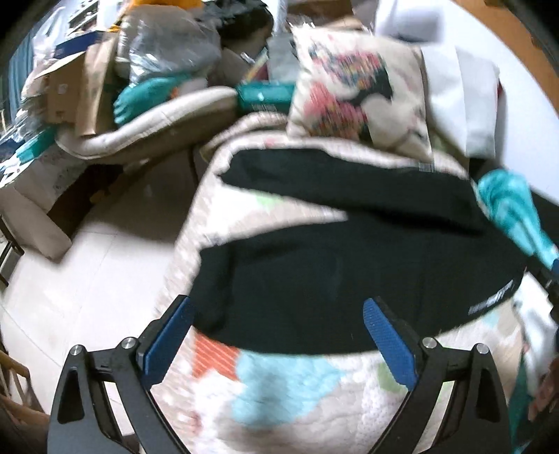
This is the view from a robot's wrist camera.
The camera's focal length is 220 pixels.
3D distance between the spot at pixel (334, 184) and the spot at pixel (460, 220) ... 0.237 m
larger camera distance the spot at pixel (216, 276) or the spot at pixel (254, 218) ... the spot at pixel (254, 218)
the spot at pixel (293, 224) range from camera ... 0.267 m
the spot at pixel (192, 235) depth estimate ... 0.286 m
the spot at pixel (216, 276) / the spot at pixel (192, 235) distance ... 0.105 m
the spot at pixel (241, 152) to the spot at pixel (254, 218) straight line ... 0.167 m
